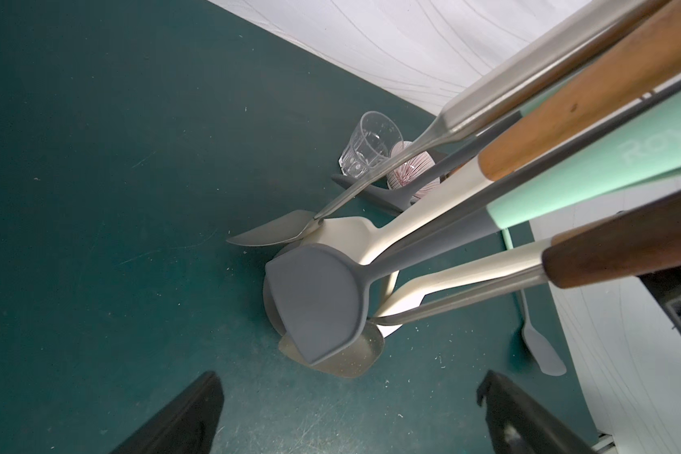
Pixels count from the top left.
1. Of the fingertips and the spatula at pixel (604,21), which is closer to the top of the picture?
the spatula at pixel (604,21)
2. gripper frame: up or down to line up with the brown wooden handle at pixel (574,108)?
up
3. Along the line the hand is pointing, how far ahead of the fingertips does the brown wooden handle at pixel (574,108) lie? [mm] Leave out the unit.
36
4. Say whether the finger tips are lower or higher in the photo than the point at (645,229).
lower
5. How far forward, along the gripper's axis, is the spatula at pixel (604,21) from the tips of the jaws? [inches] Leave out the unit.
1.8
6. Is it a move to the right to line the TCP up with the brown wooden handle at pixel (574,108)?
yes
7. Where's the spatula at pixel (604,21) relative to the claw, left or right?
right
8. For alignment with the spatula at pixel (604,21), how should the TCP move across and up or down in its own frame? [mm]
right 82, up 106
